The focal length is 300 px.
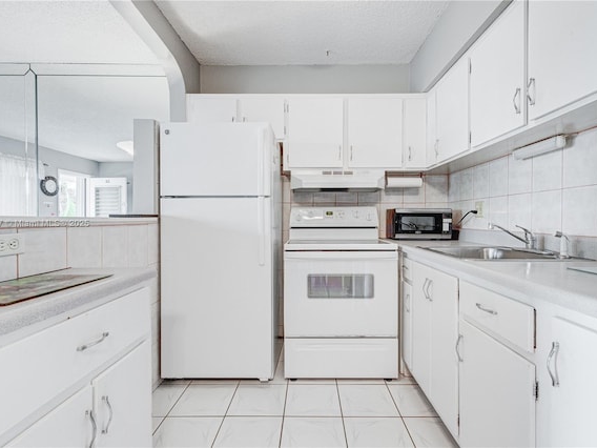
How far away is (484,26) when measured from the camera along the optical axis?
1.67m

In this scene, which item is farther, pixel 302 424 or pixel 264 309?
pixel 264 309

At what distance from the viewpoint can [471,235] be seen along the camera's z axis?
2.40m

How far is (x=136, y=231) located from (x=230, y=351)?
97 cm

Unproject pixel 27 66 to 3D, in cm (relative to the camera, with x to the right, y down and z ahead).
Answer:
(-270, -156, 296)

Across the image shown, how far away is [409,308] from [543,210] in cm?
92

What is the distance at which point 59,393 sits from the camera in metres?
0.68

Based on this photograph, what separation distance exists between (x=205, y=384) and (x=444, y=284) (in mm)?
1640

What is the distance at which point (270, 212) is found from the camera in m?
2.03

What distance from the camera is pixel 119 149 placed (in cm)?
604

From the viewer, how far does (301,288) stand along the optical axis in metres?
2.08

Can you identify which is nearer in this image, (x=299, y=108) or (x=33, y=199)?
(x=299, y=108)

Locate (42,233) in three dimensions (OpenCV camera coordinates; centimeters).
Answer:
(-92, 4, 107)

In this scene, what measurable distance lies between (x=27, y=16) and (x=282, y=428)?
323cm

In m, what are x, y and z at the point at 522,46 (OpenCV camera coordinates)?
(0.97, -0.77, 1.35)

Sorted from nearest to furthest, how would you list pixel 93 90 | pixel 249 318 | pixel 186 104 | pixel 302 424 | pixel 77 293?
pixel 77 293 → pixel 302 424 → pixel 249 318 → pixel 186 104 → pixel 93 90

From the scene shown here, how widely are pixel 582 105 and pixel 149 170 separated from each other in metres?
2.14

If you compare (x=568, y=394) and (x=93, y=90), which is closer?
(x=568, y=394)

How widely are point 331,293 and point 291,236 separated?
80 cm

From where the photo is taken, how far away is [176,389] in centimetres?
198

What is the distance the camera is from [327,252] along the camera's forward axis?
2.06m

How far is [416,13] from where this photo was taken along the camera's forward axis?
2.12 metres

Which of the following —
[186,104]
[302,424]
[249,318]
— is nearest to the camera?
[302,424]
